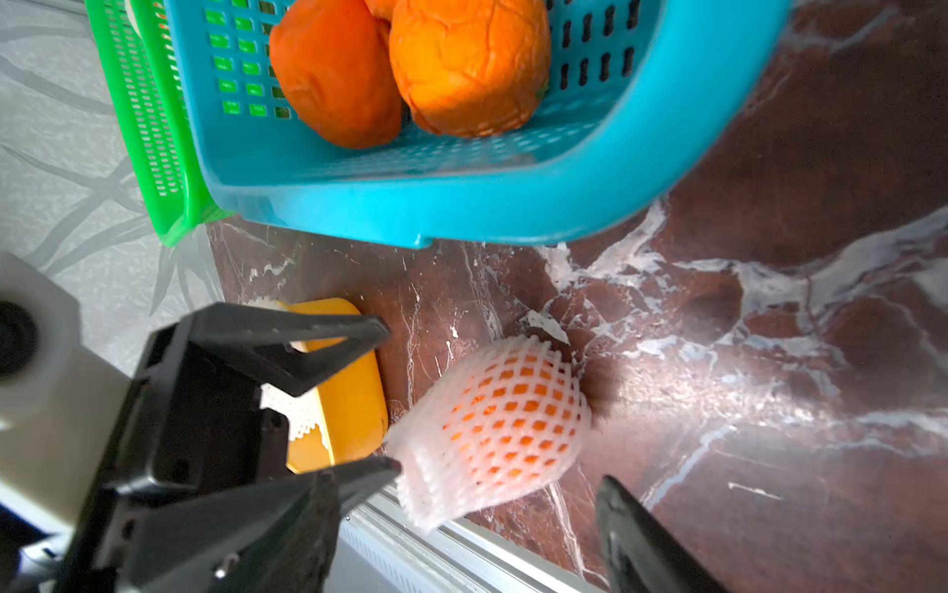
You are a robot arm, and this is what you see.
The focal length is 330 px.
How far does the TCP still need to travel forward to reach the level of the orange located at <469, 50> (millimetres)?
Approximately 76 mm
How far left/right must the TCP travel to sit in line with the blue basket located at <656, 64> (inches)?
Right: 1.0 in
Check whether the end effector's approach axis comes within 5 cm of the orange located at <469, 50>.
Nope
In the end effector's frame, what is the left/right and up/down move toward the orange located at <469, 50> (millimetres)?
Right: 1 mm / up: 108 mm
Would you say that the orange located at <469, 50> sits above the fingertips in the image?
Yep
